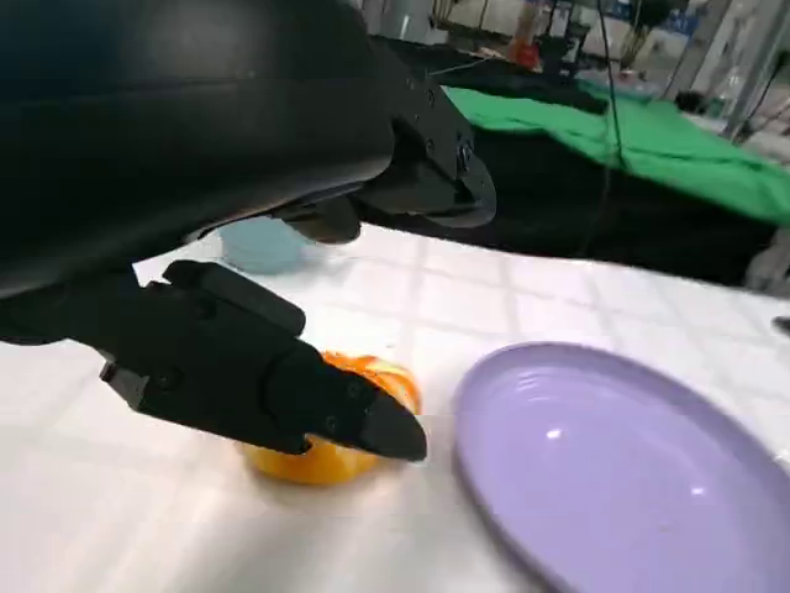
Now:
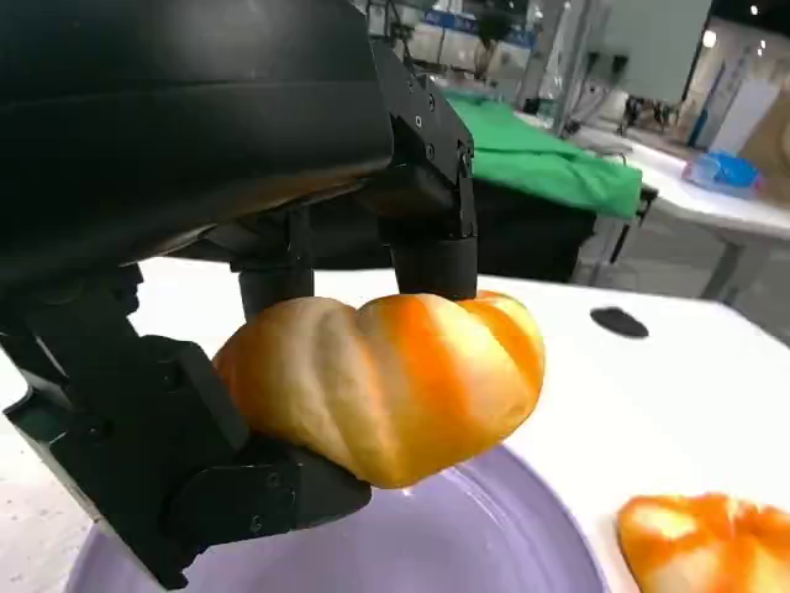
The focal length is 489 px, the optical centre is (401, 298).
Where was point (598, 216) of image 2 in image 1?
[779, 228]
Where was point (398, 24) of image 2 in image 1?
[574, 24]
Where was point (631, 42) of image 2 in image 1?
out of view
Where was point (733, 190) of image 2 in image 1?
out of view
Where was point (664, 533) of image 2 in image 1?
out of view
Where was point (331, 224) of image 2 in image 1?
[512, 215]
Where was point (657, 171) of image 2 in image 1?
out of view
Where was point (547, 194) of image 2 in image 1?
[726, 202]
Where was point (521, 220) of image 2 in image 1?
[694, 225]
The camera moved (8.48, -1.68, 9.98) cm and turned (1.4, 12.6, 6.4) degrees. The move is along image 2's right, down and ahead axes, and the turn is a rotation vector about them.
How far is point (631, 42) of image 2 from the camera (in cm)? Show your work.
Match in image 1: out of view, so can't triangulate
Depth by eye ~ 107.2 cm
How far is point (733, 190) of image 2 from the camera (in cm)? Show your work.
Match in image 1: out of view, so can't triangulate
Depth by eye ~ 99.8 cm
